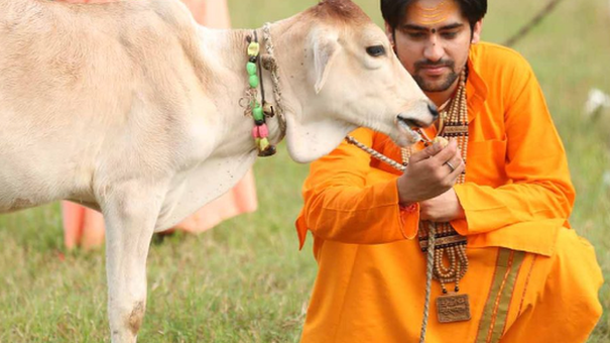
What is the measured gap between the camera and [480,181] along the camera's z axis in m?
7.28

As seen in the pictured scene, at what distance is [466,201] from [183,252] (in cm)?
384

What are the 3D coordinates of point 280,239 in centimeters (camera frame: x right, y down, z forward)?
(-10, 29, 1101)

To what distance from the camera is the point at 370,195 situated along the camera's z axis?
6.63m

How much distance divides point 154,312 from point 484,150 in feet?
6.61

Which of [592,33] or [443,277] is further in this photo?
[592,33]

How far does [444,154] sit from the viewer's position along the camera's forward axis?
632 centimetres

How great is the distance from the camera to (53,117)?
6192mm

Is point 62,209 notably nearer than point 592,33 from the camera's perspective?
Yes

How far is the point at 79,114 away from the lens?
20.5 feet

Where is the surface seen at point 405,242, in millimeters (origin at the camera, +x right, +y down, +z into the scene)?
(274, 193, 7057)

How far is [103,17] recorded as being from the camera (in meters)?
6.53

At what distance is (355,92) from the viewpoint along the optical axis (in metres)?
6.48

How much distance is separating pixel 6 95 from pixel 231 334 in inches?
96.1

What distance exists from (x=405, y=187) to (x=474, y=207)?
382mm

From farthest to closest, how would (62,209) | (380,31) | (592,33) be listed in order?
(592,33), (62,209), (380,31)

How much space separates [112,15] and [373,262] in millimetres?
1026

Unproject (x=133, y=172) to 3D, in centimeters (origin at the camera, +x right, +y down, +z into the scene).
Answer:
(-41, 0, 629)

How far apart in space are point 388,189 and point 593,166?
6.56 metres

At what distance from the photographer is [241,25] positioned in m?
20.5

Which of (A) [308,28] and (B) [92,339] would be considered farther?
(B) [92,339]

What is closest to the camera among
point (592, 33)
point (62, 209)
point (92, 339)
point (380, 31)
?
point (380, 31)

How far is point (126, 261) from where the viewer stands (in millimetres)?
6312
